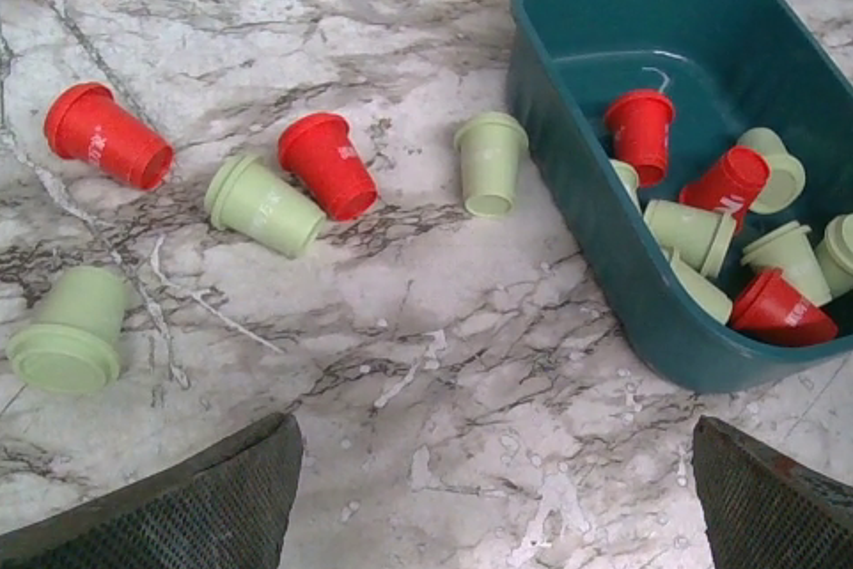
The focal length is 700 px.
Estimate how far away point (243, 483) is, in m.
0.120
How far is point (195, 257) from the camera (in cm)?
30.2
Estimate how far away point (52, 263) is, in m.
0.286
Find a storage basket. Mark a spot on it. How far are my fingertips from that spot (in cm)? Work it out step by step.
Where the fingertips would meet: pixel (471, 430), depth ≈ 15.0 cm
Storage basket: pixel (715, 364), depth ≈ 28.2 cm
Ahead = object depth - fingertip depth = 28.2 - 15.0 = 13.2 cm
Right of the fingertips ≈ 9.3 cm
Down from the fingertips ≈ -1.1 cm
Distance = √(ahead² + right² + down²) = √(13.2² + 9.3² + (-1.1)²) = 16.2 cm
